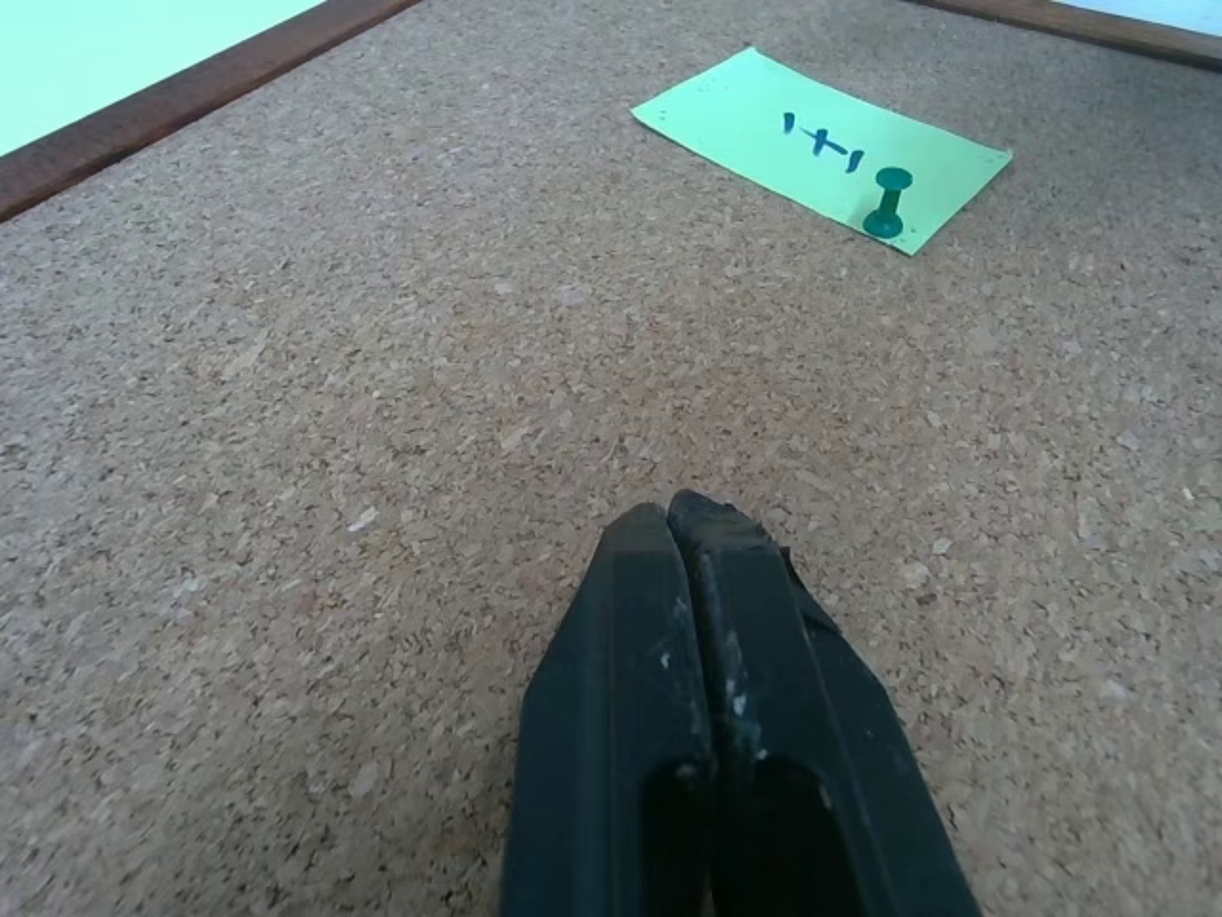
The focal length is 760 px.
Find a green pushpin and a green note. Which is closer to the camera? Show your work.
Green pushpin: at (884, 224), depth ~ 15.1 cm
Green note: at (808, 142), depth ~ 17.3 cm
Comparison: 15.1 < 17.3
Closer to the camera: green pushpin
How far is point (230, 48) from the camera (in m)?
0.19
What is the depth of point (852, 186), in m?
0.16
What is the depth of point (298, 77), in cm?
18.7
